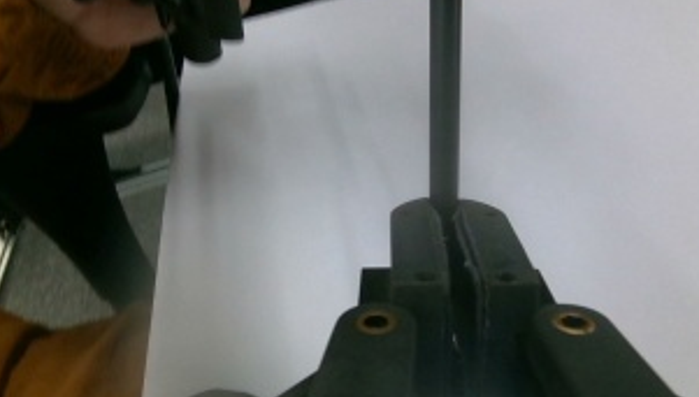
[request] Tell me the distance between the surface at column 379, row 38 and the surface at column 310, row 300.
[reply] 0.241 m.
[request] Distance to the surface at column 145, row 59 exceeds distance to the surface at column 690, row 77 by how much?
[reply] 0.092 m.
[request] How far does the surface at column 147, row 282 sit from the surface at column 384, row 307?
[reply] 0.516 m.
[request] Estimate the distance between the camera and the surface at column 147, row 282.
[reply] 0.540 m.
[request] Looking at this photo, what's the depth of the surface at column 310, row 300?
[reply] 0.272 m.
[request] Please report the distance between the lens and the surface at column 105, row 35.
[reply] 0.290 m.
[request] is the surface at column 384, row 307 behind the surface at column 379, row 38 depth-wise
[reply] No.
